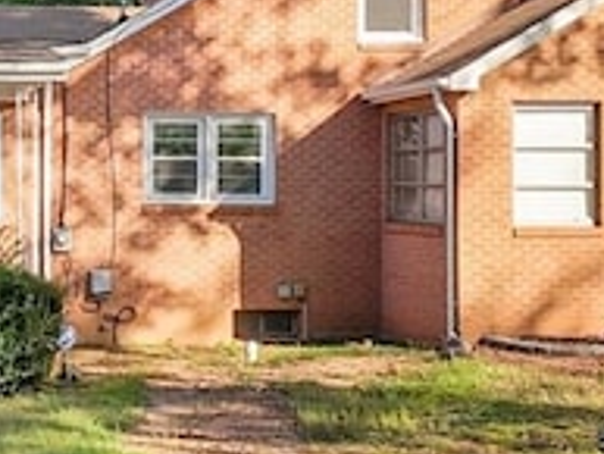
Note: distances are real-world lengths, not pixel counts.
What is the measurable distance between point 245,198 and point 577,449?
7.56 m

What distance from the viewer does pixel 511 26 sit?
54.7 ft

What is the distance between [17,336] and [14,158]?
453 cm

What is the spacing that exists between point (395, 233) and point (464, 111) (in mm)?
2186

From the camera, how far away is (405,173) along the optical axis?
17143 millimetres

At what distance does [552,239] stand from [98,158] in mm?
5379

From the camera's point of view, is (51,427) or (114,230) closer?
(51,427)

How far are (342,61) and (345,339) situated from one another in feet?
11.5

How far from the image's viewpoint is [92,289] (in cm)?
1655

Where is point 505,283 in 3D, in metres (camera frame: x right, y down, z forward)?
(2.19, 0.62, 15.73)

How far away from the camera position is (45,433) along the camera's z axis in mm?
10180

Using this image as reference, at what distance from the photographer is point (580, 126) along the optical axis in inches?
634

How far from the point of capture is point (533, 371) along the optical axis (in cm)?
1431

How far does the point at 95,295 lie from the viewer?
16.6 metres

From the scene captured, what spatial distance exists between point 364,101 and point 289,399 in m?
5.94

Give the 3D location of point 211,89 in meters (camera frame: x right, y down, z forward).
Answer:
(-1.14, -1.72, 17.04)

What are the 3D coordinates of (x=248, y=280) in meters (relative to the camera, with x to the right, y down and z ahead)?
(-0.68, 0.67, 17.18)

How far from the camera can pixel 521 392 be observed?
42.5ft

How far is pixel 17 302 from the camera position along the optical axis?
12.3 metres
